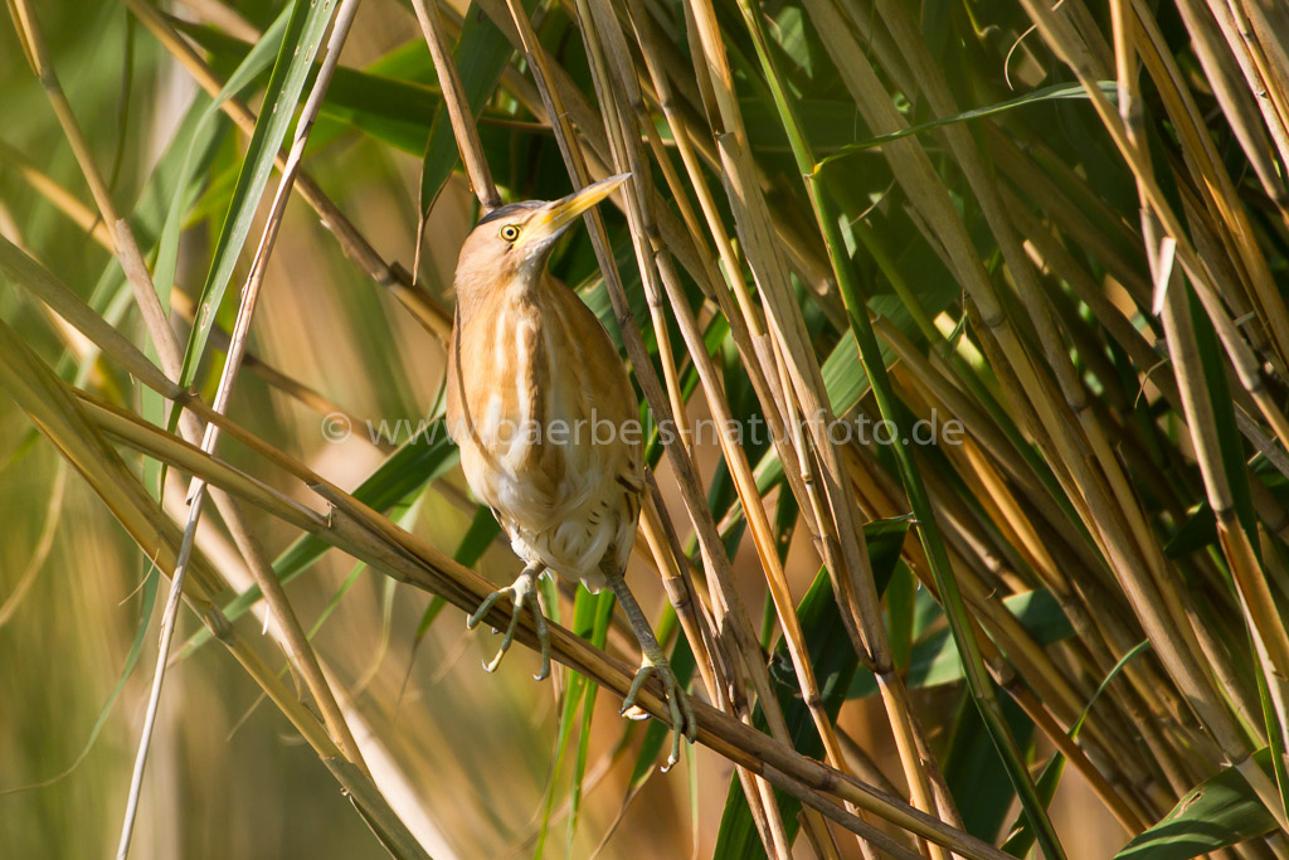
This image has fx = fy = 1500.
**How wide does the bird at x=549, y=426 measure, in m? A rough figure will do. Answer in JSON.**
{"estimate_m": 0.08}

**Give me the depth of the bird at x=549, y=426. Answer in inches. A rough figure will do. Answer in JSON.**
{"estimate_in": 25}

